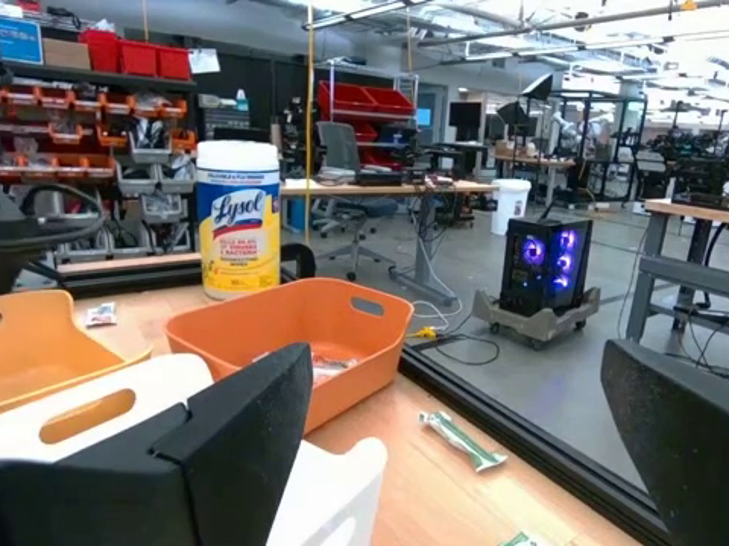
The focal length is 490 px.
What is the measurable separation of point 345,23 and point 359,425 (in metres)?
5.312

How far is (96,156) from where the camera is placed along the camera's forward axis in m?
1.972

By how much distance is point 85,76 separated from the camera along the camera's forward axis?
6.181 ft

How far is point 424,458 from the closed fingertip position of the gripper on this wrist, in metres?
0.299

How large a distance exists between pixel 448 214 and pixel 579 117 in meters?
1.944

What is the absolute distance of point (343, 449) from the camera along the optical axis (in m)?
0.385

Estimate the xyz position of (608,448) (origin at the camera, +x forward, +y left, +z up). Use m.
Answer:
(1.689, -0.876, -0.631)

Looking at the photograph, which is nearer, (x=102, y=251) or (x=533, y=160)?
(x=102, y=251)

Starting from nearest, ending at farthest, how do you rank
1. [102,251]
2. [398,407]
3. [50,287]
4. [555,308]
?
[398,407]
[50,287]
[102,251]
[555,308]

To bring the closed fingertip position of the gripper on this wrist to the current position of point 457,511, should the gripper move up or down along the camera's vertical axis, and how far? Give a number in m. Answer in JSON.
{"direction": "down", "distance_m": 0.143}

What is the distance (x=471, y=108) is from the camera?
15.414ft

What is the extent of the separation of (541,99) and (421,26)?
4.808ft

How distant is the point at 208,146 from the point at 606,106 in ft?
17.204

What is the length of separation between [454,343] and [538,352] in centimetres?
42.0

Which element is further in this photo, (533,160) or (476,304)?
(533,160)

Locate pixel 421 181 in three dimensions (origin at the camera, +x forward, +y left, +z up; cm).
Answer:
(292.6, -34.6, 54.8)

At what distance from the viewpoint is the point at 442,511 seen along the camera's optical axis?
0.328 metres

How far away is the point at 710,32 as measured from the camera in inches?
173.15

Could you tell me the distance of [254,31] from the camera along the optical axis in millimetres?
4458

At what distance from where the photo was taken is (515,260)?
97.72 inches

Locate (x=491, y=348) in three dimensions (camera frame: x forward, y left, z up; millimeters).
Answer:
(2449, -646, -381)

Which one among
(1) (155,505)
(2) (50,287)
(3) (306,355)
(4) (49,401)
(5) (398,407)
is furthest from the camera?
(2) (50,287)

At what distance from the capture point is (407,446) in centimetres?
39.1

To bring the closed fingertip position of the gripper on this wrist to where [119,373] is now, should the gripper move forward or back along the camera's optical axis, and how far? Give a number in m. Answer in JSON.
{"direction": "forward", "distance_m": 0.232}

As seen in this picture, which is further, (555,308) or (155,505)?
(555,308)

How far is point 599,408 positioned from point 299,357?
2.144m

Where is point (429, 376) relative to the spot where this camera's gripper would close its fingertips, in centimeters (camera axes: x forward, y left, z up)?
(36.0, -4.2, -8.1)
